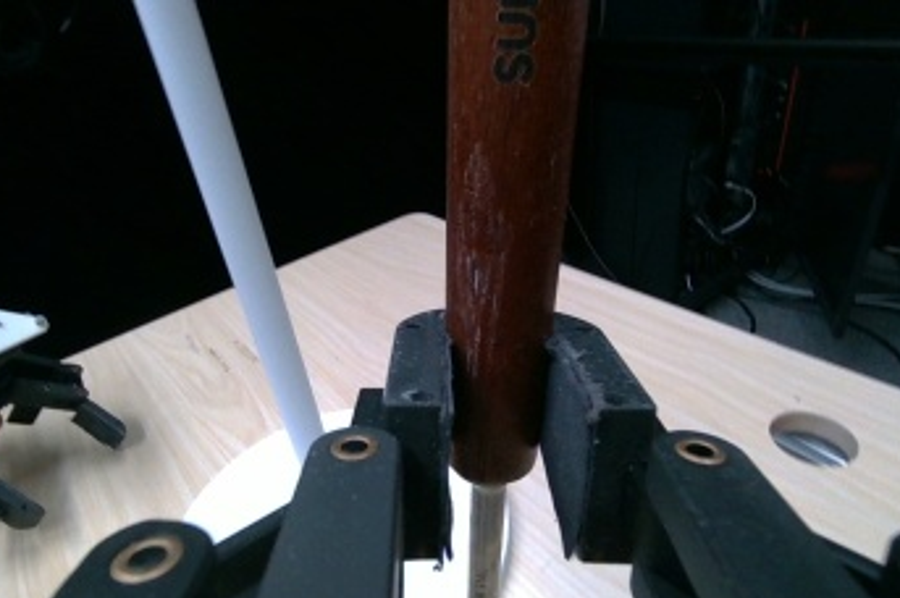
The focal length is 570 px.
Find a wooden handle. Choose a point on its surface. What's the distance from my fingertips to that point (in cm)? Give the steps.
Where the fingertips would meet: pixel (481, 358), depth ≈ 11.2 cm
Wooden handle: pixel (518, 38), depth ≈ 7.1 cm
Ahead = object depth − fingertip depth = 7.1 − 11.2 = -4.1 cm
Right of the fingertips ≈ 0.1 cm
Down from the fingertips ≈ -4.3 cm
Distance = √(ahead² + right² + down²) = √((-4.1)² + 0.1² + (-4.3)²) = 5.9 cm
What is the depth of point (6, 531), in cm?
39.4
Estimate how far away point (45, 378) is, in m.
0.417
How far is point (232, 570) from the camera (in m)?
0.063
